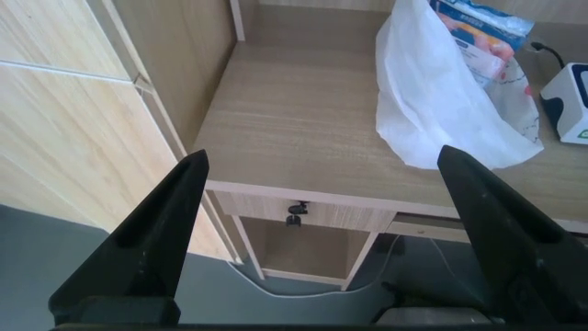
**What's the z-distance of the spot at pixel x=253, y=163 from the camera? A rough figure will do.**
That's 43 cm.

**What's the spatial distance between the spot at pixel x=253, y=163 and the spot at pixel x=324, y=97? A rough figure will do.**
That's roughly 17 cm.

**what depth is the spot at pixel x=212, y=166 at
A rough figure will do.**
The depth is 42 cm.

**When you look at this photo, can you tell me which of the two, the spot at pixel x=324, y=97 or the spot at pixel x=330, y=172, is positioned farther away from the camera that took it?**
The farther one is the spot at pixel x=324, y=97.

